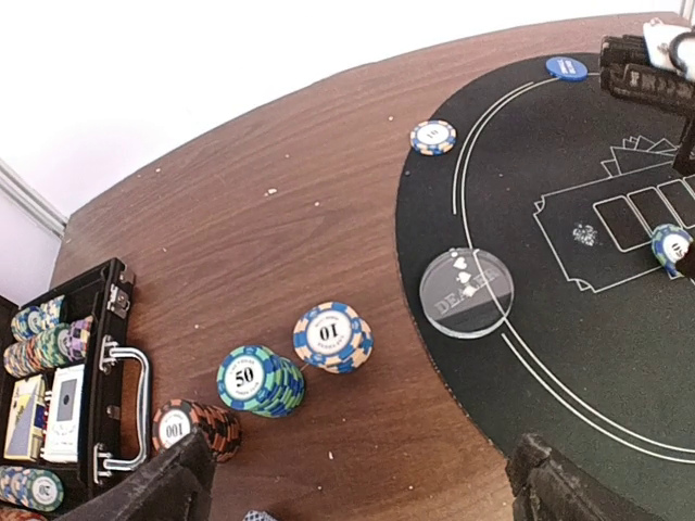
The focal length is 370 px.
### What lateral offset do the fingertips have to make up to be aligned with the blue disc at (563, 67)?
22.4 centimeters to the right

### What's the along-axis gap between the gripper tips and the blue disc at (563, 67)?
32.4 centimeters

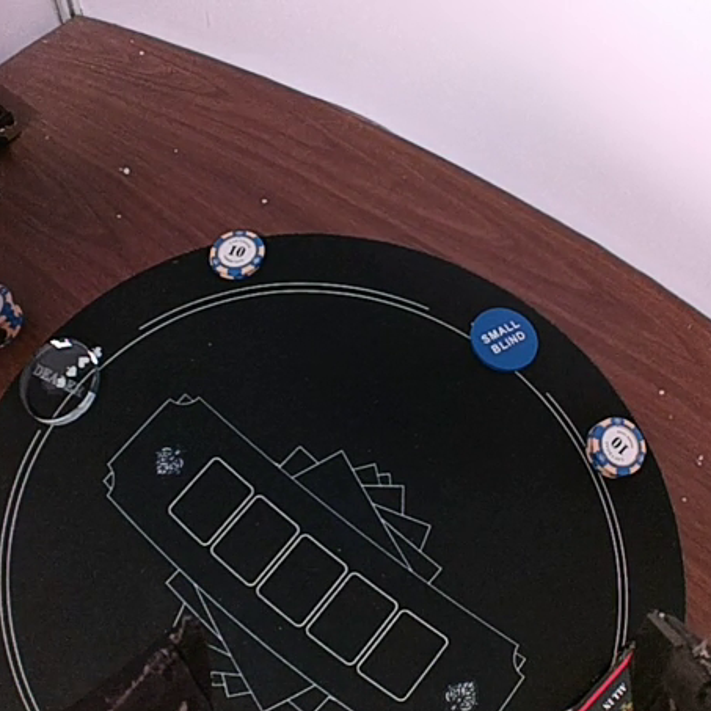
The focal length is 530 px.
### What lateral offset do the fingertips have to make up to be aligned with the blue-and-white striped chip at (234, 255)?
13.5 centimeters to the left

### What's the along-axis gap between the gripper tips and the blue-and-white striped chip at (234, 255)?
30.0 centimeters

